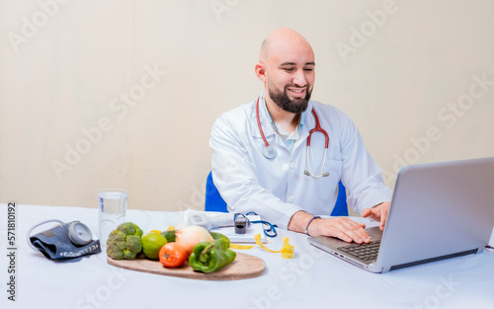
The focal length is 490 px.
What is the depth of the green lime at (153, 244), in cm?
127.3
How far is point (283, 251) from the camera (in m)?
1.430
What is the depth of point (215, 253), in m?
1.217
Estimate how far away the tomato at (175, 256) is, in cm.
124.1
